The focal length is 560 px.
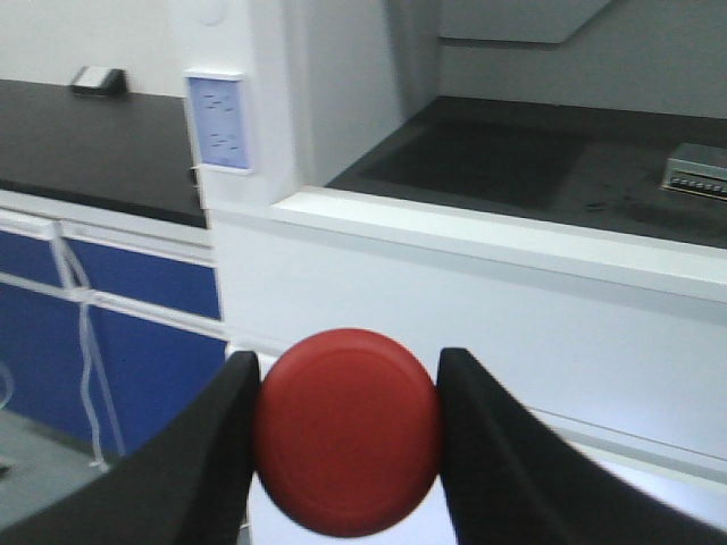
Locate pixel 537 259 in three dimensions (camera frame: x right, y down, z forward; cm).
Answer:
(18.1, 1.1, 54.5)

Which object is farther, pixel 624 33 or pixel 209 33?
pixel 624 33

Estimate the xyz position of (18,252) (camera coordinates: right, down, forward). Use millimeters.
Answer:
(-572, 8, 977)

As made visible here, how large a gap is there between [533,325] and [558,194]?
0.23 metres

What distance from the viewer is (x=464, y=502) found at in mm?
81

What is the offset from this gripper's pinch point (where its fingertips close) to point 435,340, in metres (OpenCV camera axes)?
(0.096, 0.075, 0.517)

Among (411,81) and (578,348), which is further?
(411,81)

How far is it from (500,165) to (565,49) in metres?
0.51

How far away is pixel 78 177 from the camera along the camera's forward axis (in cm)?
91.7

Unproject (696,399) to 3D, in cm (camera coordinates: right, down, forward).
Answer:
(34.1, 14.9, 55.9)

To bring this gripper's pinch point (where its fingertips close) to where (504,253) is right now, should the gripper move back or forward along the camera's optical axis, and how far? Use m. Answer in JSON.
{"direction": "forward", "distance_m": 0.433}

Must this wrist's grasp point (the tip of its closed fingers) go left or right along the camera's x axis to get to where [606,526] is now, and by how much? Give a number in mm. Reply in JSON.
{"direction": "right", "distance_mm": 27}

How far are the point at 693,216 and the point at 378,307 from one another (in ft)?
1.27

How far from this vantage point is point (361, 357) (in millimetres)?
101

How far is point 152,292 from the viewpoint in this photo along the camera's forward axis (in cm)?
90.9

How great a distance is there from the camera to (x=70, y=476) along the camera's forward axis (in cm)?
124.2

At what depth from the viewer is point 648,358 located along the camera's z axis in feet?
1.84

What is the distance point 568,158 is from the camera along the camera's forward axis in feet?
2.87

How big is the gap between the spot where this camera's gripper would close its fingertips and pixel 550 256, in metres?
0.46

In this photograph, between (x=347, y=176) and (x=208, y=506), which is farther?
(x=347, y=176)

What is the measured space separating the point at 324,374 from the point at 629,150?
37.32 inches

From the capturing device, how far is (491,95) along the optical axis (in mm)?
1282

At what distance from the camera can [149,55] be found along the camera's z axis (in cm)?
128.4

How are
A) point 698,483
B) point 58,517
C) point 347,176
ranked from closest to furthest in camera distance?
point 58,517, point 698,483, point 347,176

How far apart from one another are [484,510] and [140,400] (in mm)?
1092

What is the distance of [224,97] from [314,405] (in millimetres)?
531

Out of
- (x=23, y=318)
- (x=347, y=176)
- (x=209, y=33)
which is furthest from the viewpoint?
(x=23, y=318)
